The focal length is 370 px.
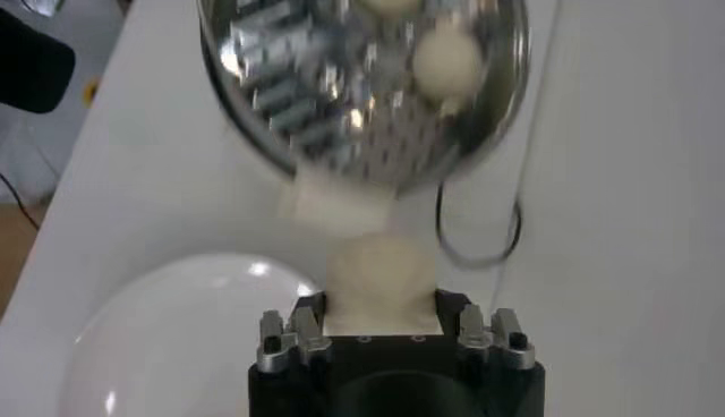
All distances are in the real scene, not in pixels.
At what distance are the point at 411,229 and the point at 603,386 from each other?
41.8 cm

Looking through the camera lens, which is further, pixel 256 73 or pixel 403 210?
pixel 403 210

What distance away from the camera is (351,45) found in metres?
0.368

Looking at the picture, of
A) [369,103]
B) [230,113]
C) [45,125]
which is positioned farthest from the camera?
[45,125]

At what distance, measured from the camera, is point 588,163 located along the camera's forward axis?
59.7 cm

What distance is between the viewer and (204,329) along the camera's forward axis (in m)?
0.437

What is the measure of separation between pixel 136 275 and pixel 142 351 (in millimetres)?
85

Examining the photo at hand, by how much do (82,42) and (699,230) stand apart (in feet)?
4.315

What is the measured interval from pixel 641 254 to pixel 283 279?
598 mm

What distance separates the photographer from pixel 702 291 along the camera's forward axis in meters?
0.634

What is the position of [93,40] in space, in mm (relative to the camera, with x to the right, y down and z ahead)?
(-626, -402, 849)

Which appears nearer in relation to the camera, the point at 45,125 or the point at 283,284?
the point at 283,284

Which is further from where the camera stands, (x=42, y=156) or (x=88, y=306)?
(x=42, y=156)

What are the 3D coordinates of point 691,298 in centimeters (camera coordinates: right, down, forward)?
(55.5, 14.1, 62.8)

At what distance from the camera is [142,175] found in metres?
0.431

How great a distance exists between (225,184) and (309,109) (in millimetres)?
174

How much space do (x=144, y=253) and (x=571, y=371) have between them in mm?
638

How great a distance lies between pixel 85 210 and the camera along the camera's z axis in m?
0.411

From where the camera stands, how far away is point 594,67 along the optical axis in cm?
59.2

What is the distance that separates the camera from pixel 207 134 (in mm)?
457

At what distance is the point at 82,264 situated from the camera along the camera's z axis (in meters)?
0.406

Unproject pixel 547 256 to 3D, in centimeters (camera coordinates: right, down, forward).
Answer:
(29.1, 6.6, 59.3)

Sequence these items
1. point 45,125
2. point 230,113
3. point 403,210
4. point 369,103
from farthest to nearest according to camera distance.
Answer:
1. point 45,125
2. point 403,210
3. point 369,103
4. point 230,113
